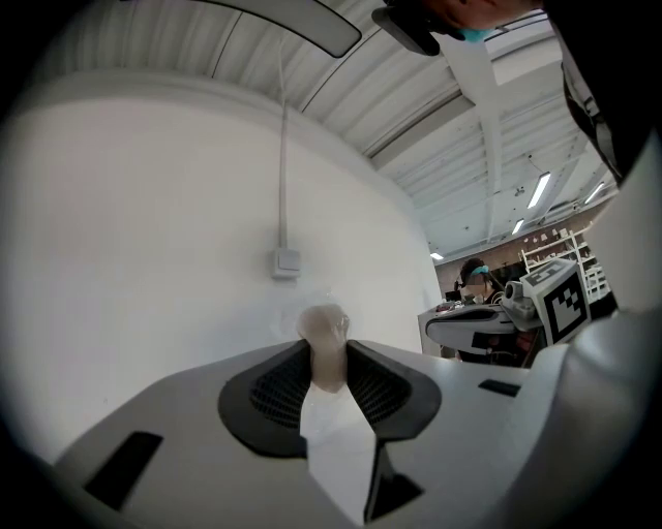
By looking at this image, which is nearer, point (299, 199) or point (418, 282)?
point (299, 199)

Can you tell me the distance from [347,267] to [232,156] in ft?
2.08

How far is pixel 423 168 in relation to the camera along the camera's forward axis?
152.6 cm

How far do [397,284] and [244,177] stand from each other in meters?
0.96

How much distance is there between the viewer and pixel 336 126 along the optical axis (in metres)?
1.05

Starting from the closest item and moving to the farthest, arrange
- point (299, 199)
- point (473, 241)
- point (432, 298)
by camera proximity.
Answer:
point (299, 199) < point (432, 298) < point (473, 241)

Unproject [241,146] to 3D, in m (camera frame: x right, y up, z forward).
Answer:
(-0.348, 0.483, 0.487)

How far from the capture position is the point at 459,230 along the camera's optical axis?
3.17m

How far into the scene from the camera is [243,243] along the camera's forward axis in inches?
16.25

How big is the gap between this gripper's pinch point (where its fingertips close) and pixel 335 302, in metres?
0.47

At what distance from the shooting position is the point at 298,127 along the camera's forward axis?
77.5cm

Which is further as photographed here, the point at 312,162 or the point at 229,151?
the point at 312,162

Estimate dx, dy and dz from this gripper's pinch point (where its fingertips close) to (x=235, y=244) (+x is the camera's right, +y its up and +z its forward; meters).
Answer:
(-0.268, 0.114, 0.287)

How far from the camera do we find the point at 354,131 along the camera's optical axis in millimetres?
1104

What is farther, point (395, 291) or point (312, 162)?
point (395, 291)

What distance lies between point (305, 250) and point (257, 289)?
22.1cm

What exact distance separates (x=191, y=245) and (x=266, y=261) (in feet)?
0.68

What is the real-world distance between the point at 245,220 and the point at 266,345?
36.7 centimetres

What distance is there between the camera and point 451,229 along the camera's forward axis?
10.191ft

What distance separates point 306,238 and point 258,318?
0.33m

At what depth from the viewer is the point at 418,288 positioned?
1154 millimetres

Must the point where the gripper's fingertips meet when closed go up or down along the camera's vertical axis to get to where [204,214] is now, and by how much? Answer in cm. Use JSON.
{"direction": "up", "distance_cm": 19.8}

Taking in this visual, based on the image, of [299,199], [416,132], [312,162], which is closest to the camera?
[299,199]

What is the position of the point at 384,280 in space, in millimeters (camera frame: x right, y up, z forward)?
(311, -81, 832)

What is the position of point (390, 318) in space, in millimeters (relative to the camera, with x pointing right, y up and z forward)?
(330, -281, 770)

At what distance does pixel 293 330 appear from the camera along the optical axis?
1.422ft

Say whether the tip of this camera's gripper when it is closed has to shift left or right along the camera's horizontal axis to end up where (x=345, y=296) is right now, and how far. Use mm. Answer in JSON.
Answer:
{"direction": "right", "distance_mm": 63}
